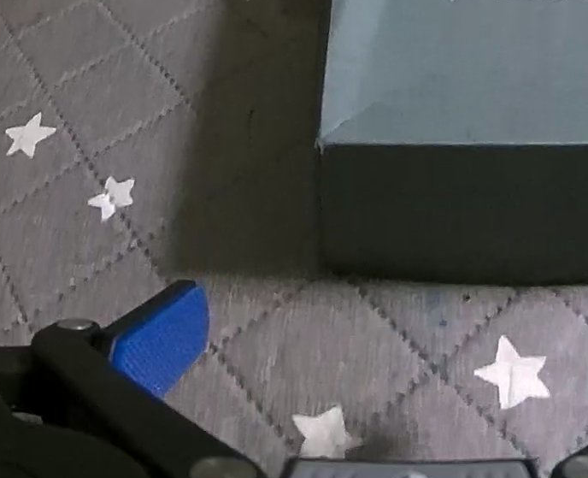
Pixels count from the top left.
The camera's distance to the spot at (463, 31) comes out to 20.4 cm.
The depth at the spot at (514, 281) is 22.7 cm.
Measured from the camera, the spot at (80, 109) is 28.5 cm away.
